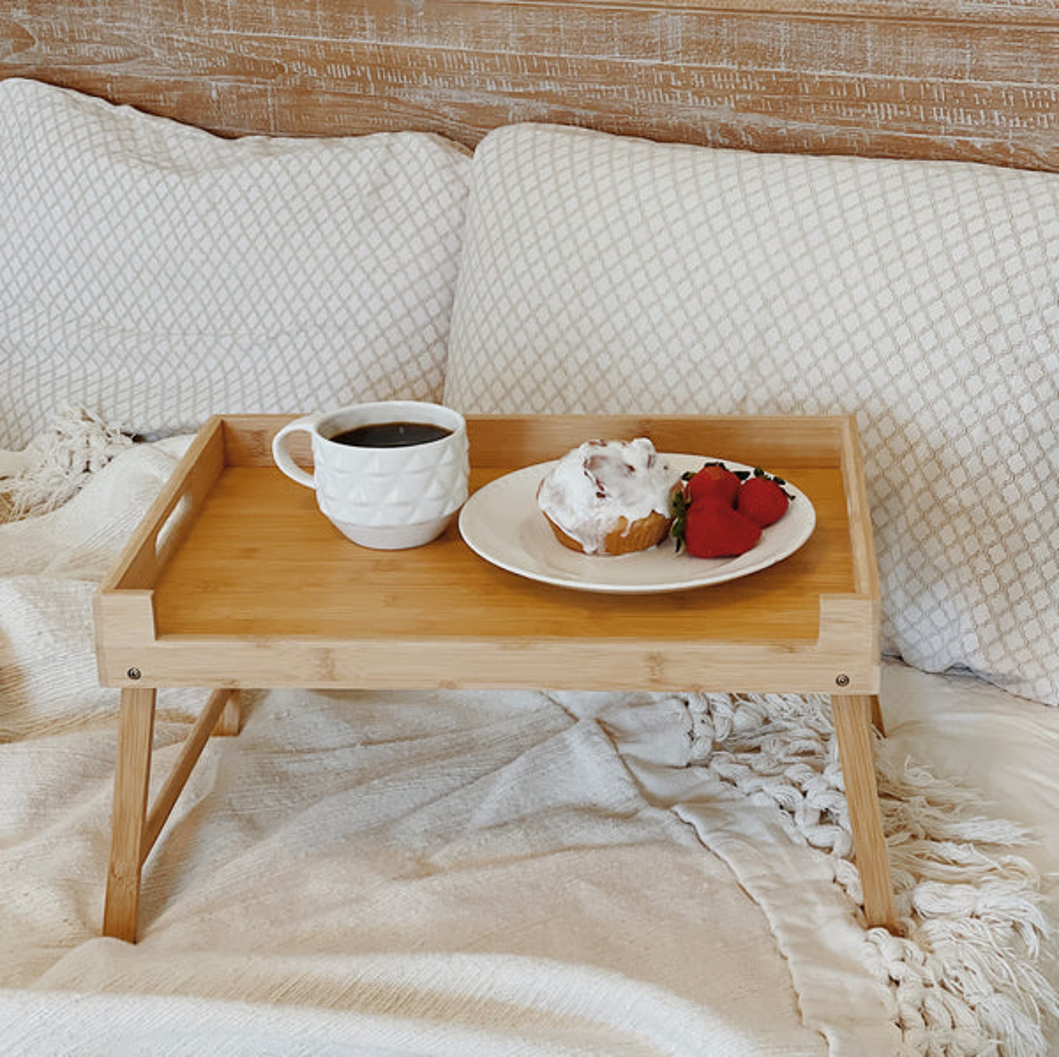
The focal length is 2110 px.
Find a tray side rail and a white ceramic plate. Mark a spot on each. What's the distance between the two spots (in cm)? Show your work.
Tray side rail: at (154, 544), depth ≈ 133.1 cm
White ceramic plate: at (625, 574), depth ≈ 132.4 cm
Offset across the image ≈ 29.8 cm
Depth offset = 133.1 - 132.4 = 0.7 cm
Distance = sqrt(offset across the image^2 + depth offset^2) = sqrt(29.8^2 + 0.7^2) = 29.8 cm
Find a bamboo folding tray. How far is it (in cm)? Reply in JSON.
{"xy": [463, 607], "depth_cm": 130.0}
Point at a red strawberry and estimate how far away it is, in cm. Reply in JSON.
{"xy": [717, 530], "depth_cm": 131.5}
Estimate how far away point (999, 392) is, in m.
1.583
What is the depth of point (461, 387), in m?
1.779
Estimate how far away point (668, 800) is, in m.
1.474
